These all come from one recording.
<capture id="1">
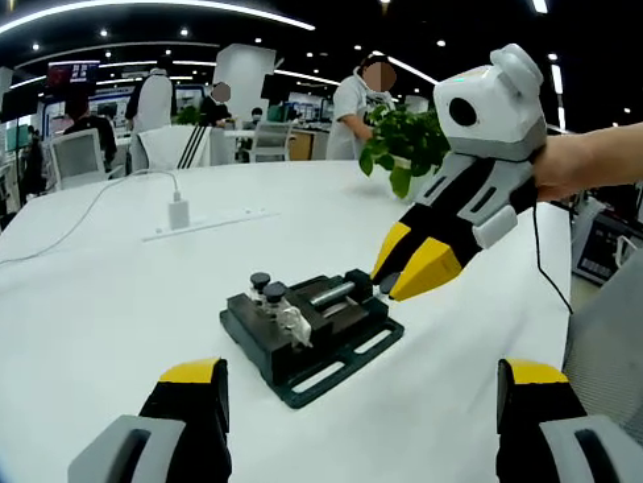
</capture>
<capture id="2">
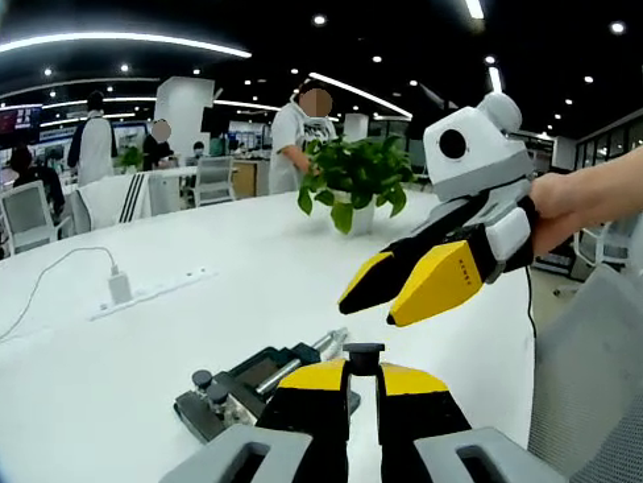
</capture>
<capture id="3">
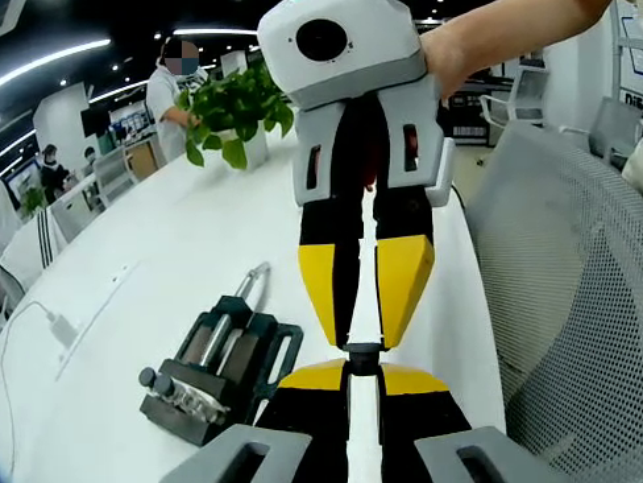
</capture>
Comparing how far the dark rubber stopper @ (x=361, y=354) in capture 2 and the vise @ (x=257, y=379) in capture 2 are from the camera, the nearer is the dark rubber stopper.
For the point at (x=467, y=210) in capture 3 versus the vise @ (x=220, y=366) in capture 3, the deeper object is the point at (x=467, y=210) in capture 3.
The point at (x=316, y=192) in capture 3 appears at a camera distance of 13.5 cm.
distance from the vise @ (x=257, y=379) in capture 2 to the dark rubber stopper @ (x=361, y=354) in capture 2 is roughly 18.1 cm
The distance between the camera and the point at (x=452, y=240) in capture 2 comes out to 12.9 cm.
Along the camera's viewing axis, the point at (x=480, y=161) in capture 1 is 18.5 cm out.
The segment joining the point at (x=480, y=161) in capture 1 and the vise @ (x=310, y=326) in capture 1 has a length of 18.8 cm.
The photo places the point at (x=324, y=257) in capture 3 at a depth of 12.4 cm.
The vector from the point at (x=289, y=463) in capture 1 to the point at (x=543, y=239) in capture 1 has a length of 84.0 cm.
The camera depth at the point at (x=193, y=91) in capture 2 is 454.5 cm.
